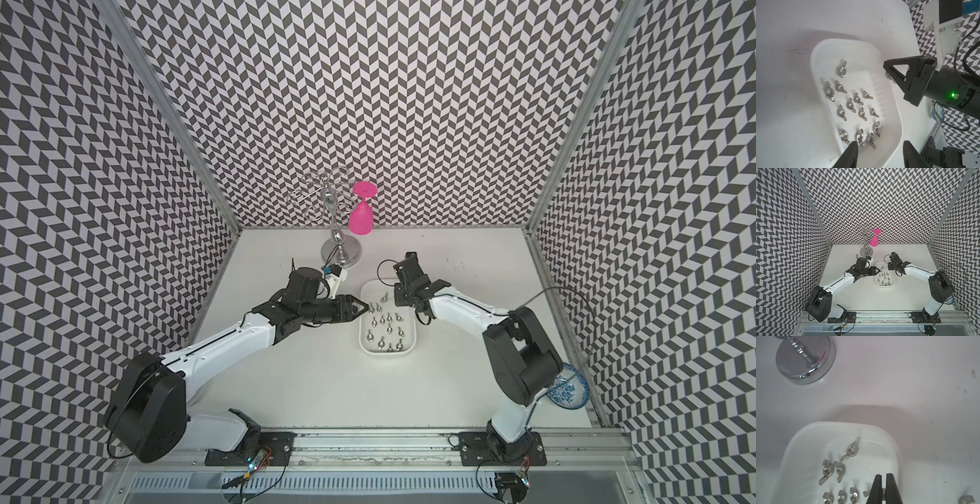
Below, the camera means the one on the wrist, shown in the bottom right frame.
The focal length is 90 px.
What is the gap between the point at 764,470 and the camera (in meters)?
0.200

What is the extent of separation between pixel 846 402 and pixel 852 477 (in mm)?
134

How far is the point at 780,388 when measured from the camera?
0.789 ft

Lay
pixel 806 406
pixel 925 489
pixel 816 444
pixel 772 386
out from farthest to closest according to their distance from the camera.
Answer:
pixel 772 386 > pixel 806 406 > pixel 816 444 > pixel 925 489

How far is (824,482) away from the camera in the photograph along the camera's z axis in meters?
0.175

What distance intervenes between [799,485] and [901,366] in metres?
0.281

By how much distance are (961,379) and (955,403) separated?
49 mm

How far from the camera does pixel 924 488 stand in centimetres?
14.2

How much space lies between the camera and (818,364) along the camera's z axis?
0.225 meters

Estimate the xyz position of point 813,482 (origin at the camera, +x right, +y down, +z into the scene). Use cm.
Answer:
(-9.9, 10.7, 17.6)

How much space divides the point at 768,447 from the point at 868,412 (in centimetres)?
22.0

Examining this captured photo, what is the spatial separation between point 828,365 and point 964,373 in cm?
28.5

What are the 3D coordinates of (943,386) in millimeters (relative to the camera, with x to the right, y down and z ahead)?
(146, -61, 174)

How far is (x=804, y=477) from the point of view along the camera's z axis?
16.8 centimetres

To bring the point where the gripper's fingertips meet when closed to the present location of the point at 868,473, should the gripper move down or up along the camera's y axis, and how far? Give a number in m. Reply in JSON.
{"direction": "down", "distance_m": 0.035}

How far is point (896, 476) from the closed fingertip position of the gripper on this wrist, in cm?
7.8

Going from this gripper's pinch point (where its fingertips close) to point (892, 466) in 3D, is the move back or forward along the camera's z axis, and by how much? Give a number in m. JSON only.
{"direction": "forward", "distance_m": 0.065}

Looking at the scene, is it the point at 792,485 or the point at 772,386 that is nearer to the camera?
the point at 792,485

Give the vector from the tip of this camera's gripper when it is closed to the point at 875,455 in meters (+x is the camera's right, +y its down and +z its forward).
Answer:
(0.003, 0.007, 0.074)

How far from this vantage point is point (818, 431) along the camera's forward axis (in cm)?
17.0

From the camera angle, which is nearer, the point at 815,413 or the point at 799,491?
the point at 799,491

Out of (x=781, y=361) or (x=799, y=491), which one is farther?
(x=781, y=361)

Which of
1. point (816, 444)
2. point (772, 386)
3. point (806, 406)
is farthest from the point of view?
point (772, 386)

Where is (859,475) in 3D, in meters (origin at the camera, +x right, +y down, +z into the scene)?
(-0.014, 0.091, 0.165)

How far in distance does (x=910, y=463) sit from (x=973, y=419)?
0.133 m

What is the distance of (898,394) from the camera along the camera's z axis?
0.185 metres

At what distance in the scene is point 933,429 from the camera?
0.525 feet
